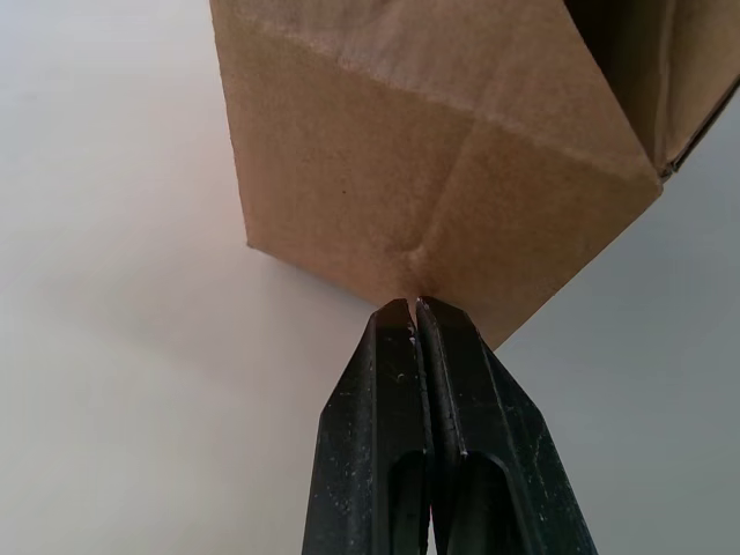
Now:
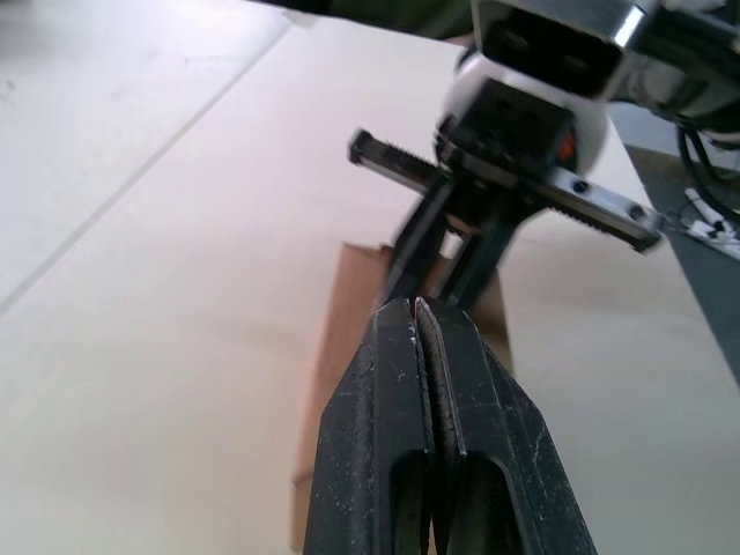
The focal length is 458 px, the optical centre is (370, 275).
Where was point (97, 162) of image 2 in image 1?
out of view
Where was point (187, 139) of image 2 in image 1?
out of view
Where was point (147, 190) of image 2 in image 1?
out of view
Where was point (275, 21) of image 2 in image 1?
out of view
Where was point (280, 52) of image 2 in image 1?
out of view
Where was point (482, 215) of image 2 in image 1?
moved
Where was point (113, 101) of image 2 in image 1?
out of view
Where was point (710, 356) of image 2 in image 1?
out of view
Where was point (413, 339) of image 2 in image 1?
on the gripper
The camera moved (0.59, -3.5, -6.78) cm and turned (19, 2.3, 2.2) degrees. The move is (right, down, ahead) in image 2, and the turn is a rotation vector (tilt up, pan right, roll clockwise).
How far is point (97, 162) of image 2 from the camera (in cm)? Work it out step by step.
Match in image 1: out of view, so can't triangulate
Depth ≈ 31.7 cm
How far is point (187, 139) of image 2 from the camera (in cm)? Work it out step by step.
Match in image 1: out of view, so can't triangulate
Depth ≈ 35.0 cm
